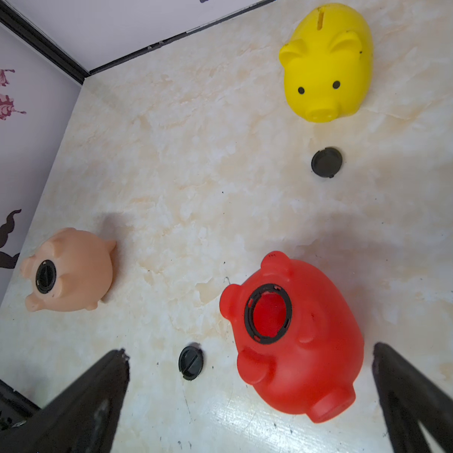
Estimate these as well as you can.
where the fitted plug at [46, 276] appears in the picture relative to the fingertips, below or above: Above.
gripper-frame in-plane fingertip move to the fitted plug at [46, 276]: Left 290 millimeters and down 141 millimeters.
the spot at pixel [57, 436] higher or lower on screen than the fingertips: Lower.
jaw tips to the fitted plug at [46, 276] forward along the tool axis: 222 millimeters.
